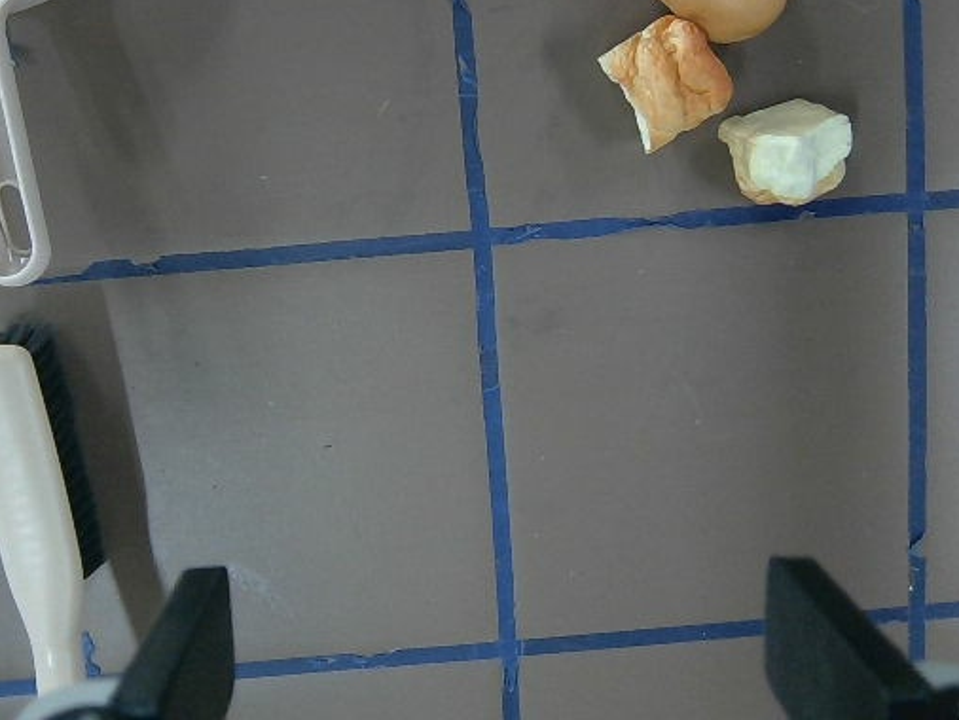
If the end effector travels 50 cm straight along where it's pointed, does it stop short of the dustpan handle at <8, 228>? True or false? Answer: false
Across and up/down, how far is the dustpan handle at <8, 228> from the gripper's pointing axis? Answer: left by 212 mm; up by 50 mm
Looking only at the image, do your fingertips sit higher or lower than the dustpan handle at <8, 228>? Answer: lower
